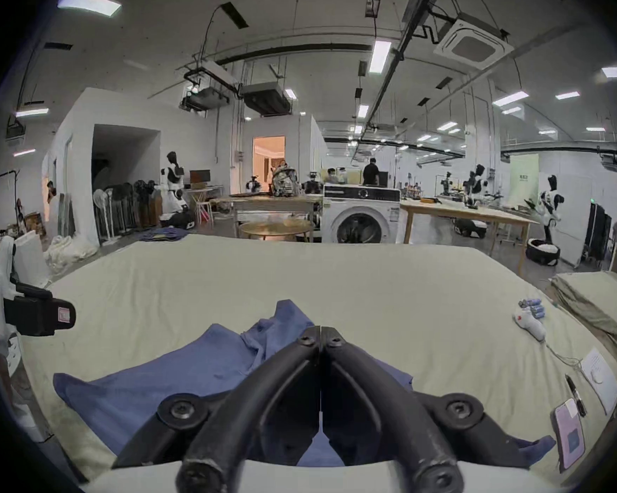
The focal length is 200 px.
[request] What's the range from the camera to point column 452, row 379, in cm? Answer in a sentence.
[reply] The distance from the camera to point column 452, row 379 comes out to 24.8 centimetres.
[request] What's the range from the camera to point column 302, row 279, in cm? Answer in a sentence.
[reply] The distance from the camera to point column 302, row 279 comes out to 65.2 centimetres.
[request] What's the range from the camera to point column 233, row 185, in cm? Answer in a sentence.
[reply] The distance from the camera to point column 233, row 185 comes out to 594.3 centimetres.
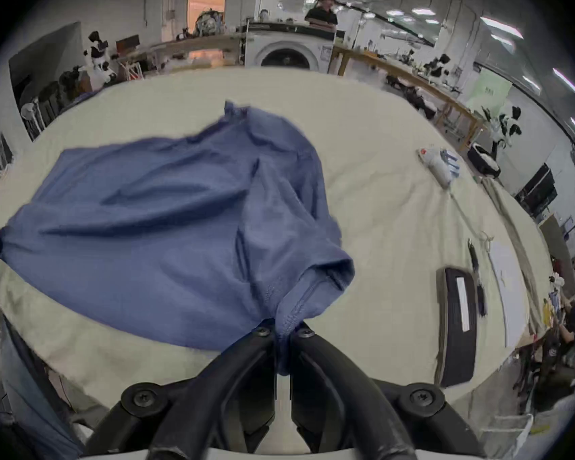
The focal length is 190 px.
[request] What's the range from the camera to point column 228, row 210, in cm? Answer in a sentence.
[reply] The distance from the camera to point column 228, row 210 comes out to 20.1 centimetres.
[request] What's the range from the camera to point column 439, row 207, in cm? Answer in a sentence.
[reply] The distance from the camera to point column 439, row 207 comes out to 27.7 centimetres.
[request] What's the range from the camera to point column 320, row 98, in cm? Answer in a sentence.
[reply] The distance from the camera to point column 320, row 98 comes out to 46.9 centimetres.
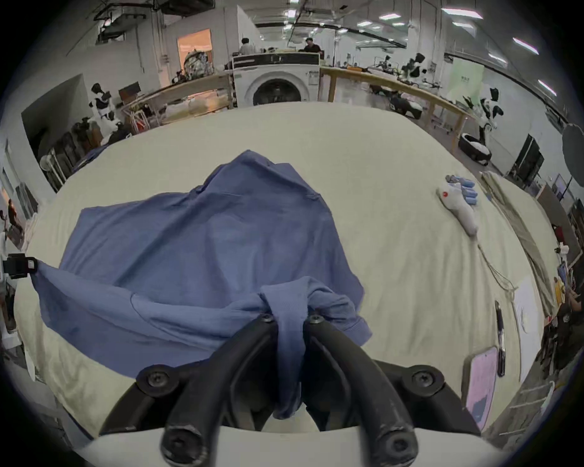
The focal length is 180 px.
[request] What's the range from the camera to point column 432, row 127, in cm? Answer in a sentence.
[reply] The distance from the camera to point column 432, row 127 comes out to 263.1 centimetres.
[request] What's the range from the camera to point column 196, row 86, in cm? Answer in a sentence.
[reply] The distance from the camera to point column 196, row 86 comes out to 93.6 centimetres.
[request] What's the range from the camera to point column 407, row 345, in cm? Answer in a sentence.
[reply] The distance from the camera to point column 407, row 345 comes out to 15.4 centimetres.
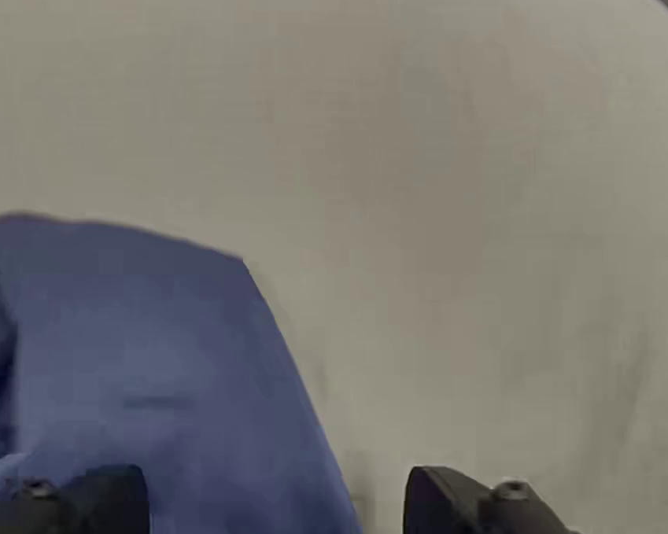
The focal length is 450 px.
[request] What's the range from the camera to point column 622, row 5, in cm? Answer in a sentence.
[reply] The distance from the camera to point column 622, row 5 comes out to 45.8 centimetres.
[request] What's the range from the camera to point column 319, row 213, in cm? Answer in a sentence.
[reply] The distance from the camera to point column 319, row 213 comes out to 19.8 centimetres.
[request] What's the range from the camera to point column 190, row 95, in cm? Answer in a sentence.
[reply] The distance from the camera to point column 190, row 95 comes out to 22.8 centimetres.
